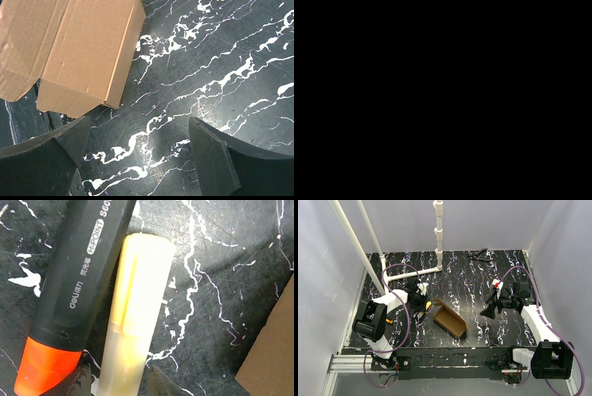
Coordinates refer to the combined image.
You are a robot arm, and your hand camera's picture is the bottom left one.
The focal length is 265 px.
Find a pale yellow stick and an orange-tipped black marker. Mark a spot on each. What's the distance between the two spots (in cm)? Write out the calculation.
Pale yellow stick: pixel (130, 323), depth ~ 12.4 cm
Orange-tipped black marker: pixel (75, 287), depth ~ 11.2 cm
Offset across the image ~ 2.8 cm
Depth offset = 12.4 - 11.2 = 1.2 cm
Straight-line distance = sqrt(offset across the image**2 + depth offset**2) = sqrt(2.8**2 + 1.2**2) = 3.0 cm
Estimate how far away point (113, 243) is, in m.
0.11
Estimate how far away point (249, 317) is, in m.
0.16
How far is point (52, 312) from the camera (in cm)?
11.6
